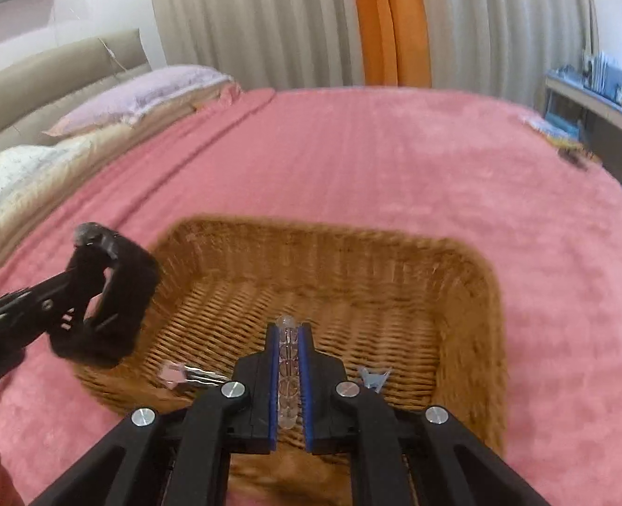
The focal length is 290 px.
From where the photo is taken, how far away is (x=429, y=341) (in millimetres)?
198

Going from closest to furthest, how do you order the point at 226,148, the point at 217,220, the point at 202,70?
the point at 217,220 < the point at 226,148 < the point at 202,70

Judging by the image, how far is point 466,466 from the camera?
4.9 centimetres

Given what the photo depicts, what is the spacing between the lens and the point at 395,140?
533 mm

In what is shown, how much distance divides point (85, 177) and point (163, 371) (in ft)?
1.926

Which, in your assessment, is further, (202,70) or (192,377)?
(202,70)

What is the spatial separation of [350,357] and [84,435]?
0.240 meters

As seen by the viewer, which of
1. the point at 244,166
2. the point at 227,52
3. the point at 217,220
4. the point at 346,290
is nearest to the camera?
the point at 346,290

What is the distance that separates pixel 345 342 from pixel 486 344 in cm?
10.4

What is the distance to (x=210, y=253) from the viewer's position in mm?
274

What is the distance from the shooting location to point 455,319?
18.8 centimetres

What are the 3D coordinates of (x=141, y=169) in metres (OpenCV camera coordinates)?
(-0.384, -0.197, 0.561)

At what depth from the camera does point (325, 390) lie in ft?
0.267

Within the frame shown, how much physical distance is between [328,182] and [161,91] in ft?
2.511

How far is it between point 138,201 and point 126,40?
139.2cm

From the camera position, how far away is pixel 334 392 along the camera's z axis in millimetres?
78

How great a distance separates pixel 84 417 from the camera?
0.165 metres

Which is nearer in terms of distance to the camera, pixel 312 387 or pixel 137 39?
pixel 312 387

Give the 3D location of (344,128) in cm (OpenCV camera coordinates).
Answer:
(8.0, -28.8, 62.1)

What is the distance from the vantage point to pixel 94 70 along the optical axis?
0.882 m

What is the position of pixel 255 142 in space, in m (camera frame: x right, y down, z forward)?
(-0.123, -0.253, 0.615)

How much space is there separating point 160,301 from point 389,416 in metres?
0.232

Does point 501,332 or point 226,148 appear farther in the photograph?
point 226,148
